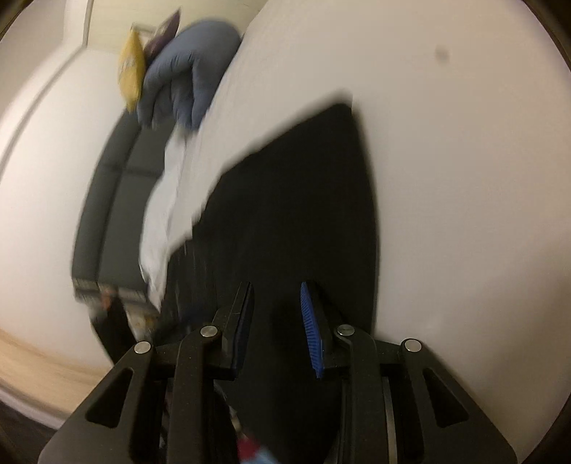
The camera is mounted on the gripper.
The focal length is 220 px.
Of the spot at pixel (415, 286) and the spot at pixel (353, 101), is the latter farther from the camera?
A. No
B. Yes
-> B
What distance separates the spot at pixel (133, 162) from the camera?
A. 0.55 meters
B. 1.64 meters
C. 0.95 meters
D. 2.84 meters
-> B
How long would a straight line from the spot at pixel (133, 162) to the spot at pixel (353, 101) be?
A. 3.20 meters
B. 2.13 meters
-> B
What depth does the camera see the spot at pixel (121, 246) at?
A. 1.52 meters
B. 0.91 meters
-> A
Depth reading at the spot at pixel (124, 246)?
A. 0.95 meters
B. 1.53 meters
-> B
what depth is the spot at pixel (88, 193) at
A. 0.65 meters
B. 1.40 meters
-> B
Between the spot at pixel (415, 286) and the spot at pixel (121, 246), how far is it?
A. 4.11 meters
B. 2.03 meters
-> B
